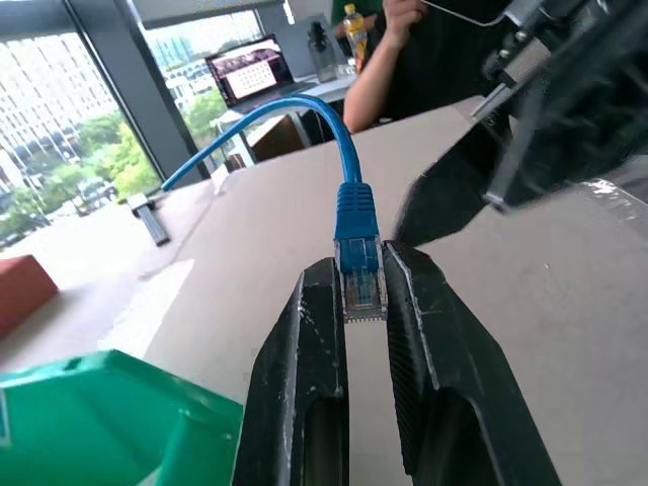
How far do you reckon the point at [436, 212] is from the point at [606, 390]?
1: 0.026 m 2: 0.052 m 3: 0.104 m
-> 3
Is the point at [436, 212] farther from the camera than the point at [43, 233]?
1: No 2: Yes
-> 1
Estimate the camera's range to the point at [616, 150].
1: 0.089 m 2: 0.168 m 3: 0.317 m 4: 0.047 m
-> 1
